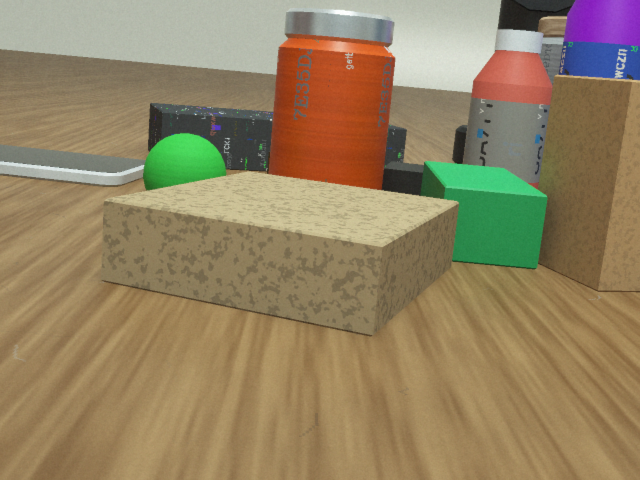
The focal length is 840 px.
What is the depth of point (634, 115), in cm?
31.8
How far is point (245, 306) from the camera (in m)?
0.263
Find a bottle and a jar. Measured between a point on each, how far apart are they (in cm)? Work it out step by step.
Bottle: at (510, 107), depth ≈ 53.4 cm
Jar: at (333, 97), depth ≈ 41.9 cm
Difference across the image ≈ 11.5 cm
Depth difference = 53.4 − 41.9 = 11.5 cm
Total distance = √(difference across the image² + depth difference²) = √(11.5² + 11.5²) = 16.3 cm
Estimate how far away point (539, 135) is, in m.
0.543
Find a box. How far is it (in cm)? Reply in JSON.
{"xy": [281, 247], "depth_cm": 25.6}
